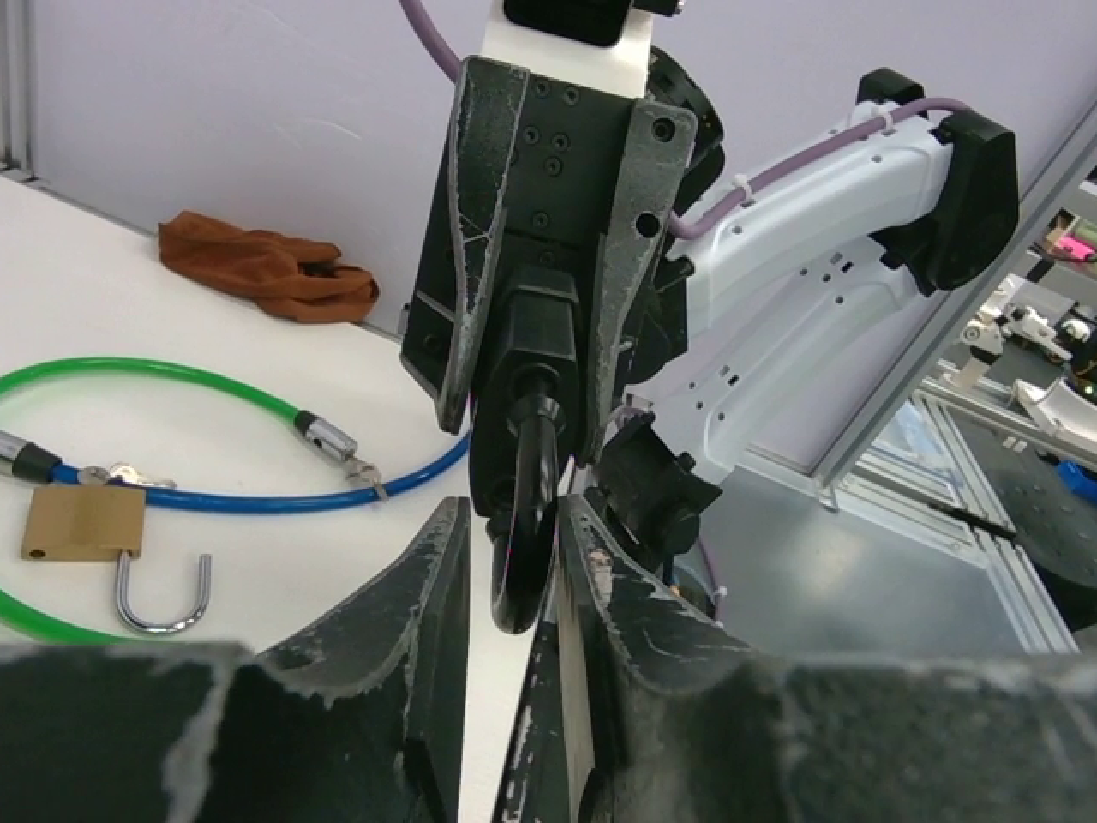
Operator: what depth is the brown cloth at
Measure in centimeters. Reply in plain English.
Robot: It's roughly 76.7 cm from the lens.
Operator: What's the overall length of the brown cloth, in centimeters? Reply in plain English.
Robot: Best guess, 22.4 cm.
